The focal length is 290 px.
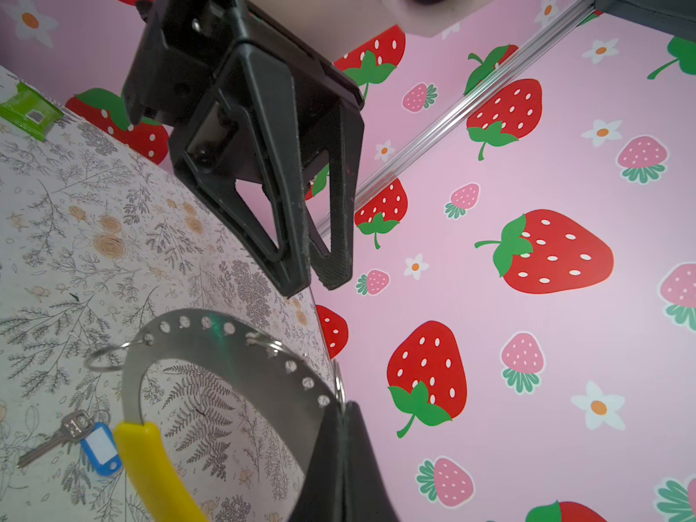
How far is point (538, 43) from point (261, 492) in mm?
1047

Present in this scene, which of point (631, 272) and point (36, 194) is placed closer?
point (36, 194)

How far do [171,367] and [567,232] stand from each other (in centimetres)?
70.4

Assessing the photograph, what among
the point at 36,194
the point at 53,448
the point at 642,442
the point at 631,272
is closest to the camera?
the point at 53,448

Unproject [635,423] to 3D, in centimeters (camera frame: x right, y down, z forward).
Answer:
(41.2, 21.7, 43.1)

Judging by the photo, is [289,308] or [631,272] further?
[289,308]

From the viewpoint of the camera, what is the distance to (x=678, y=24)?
595 millimetres

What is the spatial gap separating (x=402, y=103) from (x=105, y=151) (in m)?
0.642

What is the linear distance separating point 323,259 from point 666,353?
583 millimetres

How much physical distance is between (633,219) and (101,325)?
825 mm

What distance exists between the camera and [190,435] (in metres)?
0.351

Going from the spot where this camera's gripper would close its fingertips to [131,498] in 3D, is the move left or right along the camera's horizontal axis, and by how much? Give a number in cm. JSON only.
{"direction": "left", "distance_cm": 20.2}

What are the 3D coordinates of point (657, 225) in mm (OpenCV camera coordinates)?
(523, -57, 502)

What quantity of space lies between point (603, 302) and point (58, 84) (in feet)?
3.312

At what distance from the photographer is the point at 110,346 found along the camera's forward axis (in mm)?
329

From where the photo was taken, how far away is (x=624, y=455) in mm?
425

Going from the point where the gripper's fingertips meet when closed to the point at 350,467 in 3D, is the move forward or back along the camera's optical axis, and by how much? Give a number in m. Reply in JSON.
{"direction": "back", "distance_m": 0.027}

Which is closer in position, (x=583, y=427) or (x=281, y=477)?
(x=281, y=477)

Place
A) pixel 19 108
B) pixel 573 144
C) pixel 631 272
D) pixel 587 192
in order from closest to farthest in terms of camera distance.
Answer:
pixel 19 108 < pixel 631 272 < pixel 587 192 < pixel 573 144

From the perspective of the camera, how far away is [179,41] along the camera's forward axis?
0.106 metres

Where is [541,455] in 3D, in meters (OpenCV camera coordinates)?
(0.305, 0.287, 0.472)

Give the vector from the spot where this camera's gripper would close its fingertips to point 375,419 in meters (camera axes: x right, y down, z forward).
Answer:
(0.060, 0.267, 0.535)

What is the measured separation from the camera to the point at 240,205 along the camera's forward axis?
0.441 ft

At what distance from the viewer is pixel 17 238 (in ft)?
1.033

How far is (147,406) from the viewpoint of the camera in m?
0.329

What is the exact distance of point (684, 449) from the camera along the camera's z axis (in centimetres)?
39.9

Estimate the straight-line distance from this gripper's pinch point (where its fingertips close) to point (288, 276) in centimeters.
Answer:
5.1
